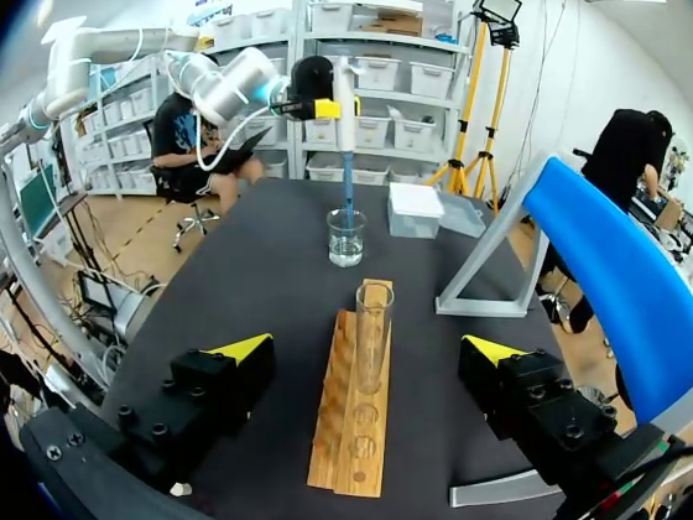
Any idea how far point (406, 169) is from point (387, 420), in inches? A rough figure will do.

82 inches

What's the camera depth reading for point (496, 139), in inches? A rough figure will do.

75 inches

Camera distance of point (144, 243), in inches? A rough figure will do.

67 inches

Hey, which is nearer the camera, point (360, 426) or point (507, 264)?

Point (360, 426)

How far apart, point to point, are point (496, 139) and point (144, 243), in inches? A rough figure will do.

127 inches

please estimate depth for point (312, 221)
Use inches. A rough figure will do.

23 inches

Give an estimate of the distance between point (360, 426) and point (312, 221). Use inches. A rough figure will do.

18 inches

